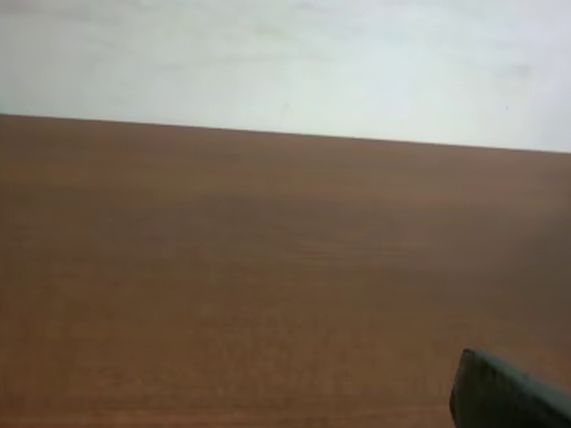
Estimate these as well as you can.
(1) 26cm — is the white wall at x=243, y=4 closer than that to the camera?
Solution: No.
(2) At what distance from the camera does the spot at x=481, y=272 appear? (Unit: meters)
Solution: Roughly 0.465m.
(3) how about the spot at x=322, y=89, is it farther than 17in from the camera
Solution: Yes.
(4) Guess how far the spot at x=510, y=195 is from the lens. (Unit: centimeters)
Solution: Roughly 59.8cm.
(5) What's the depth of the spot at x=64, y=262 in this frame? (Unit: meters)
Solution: Roughly 0.371m.
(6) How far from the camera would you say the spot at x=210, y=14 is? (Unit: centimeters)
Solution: Roughly 56.2cm.
